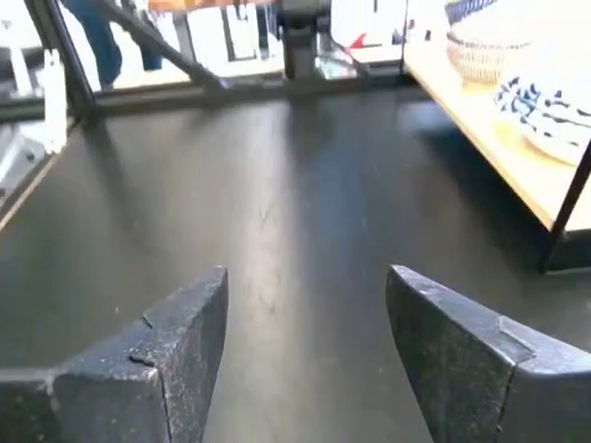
The real-world distance between pixel 335,351 and the shelf at 527,172 is approximately 0.226 m.
Along the camera's viewing axis, pixel 394,183 is 0.435 m out.
In camera coordinates, pixel 335,351 has a depth of 0.289 m.
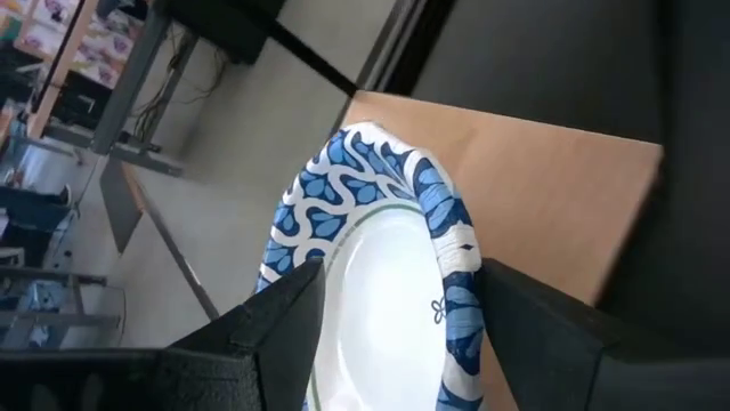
The real-world distance between the light-wood shelf at 536,194 and pixel 193,46 is approximately 2.753 m.
Along the camera's viewing axis, the light-wood shelf at 536,194 is 0.183 m out.
In camera coordinates, pixel 112,248 has a depth of 3.268 m.
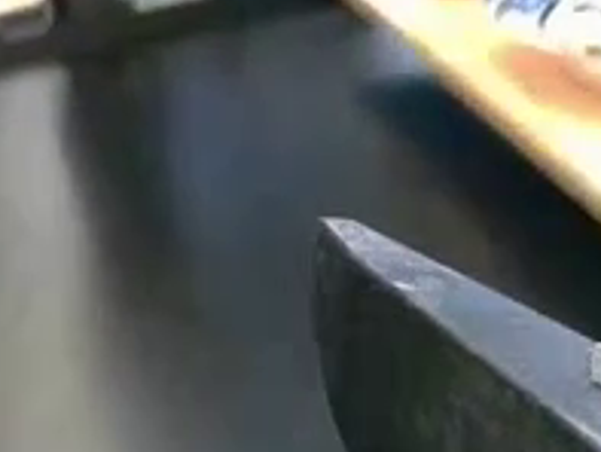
The real-world distance between pixel 306,190 and pixel 572,53 is approximately 0.139 m.
Along the camera's viewing axis, pixel 306,190 is 0.497 m out.
In camera coordinates, pixel 556,258 has a depth of 0.440 m.
